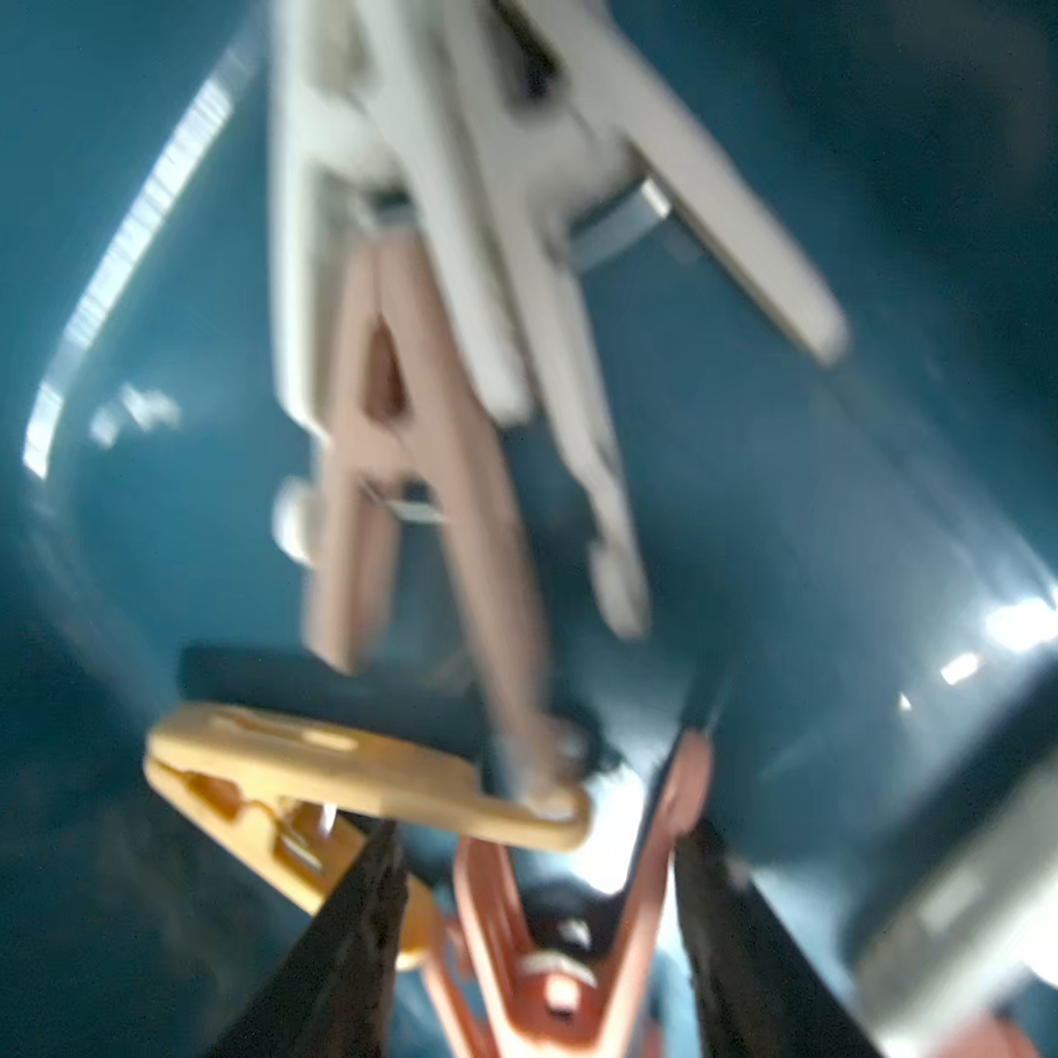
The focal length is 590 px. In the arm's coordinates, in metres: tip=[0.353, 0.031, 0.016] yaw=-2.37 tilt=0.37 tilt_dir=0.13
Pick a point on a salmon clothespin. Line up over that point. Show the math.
Salmon clothespin: at (532, 980)
Spot straight below the gripper: (530, 851)
Error right in the picture ~ 0.002 m
Error up in the picture ~ -0.018 m
Picture right, in the arm's axes = (cos(yaw), sin(yaw)) = (cos(-2.37), sin(-2.37)) = (-0.717, -0.697)
Picture up, in the arm's axes = (-sin(yaw), cos(yaw)) = (0.697, -0.717)
Move = error right * picture right + error up * picture up = 0.002 * (-0.717, -0.697) + (-0.018) * (0.697, -0.717) = (-0.014, 0.012) m
Goal = tip + move = (0.353, 0.031) + (-0.014, 0.012) = (0.339, 0.043) m
Distance to move = sqrt((-0.014)**2 + 0.012**2) = 0.018 m
Lined up before moving (within 0.02 m)? 0.018 < 0.02, so yes
